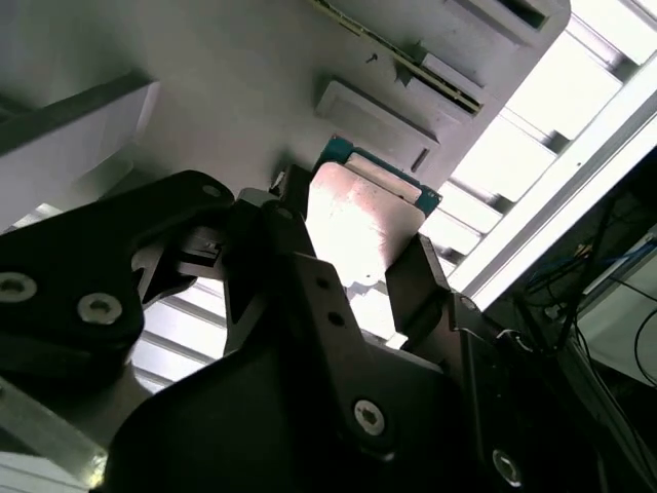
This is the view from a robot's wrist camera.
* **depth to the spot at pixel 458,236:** 9 in.
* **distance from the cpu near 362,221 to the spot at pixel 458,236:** 4 in.
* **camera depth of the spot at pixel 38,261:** 3 in.
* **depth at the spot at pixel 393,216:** 6 in.
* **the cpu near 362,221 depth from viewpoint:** 6 in.
